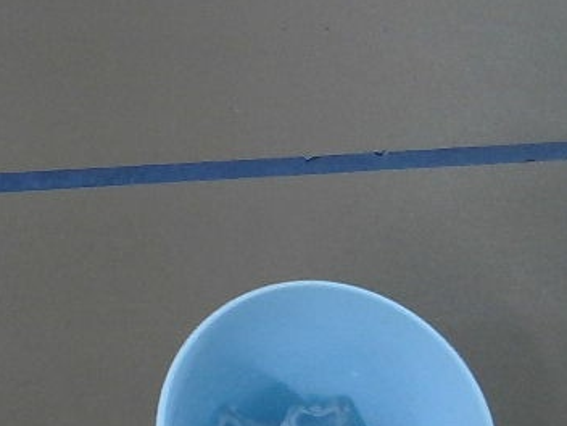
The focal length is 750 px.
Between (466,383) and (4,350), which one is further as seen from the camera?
(4,350)

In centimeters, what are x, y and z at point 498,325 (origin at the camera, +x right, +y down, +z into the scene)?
(8.0, 4.2, 28.5)

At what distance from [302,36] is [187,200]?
111 mm

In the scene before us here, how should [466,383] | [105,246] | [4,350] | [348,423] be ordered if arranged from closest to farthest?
[466,383], [348,423], [4,350], [105,246]

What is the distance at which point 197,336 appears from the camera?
0.577ft

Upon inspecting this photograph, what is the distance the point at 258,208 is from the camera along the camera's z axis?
302mm

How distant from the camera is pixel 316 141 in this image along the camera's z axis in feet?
1.071

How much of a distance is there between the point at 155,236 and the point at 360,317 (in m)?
0.118

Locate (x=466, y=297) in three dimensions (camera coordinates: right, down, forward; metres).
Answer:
(0.069, 0.032, 0.290)

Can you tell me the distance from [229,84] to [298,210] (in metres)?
0.073

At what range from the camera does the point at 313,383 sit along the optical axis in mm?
217

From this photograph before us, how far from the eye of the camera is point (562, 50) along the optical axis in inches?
14.89

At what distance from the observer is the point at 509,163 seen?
1.088 ft

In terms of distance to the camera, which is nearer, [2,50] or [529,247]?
[529,247]

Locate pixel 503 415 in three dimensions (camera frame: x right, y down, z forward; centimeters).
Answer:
(7.6, 7.0, 26.5)

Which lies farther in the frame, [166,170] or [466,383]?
[166,170]

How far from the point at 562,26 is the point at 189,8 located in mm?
186

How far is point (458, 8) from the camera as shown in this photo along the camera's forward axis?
38.7cm

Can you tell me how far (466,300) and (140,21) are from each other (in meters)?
0.196

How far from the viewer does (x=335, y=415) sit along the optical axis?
0.220 metres

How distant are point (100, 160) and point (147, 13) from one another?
92mm

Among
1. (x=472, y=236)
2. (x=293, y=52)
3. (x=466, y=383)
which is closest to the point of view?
(x=466, y=383)

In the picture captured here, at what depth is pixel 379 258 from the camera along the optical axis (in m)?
0.296
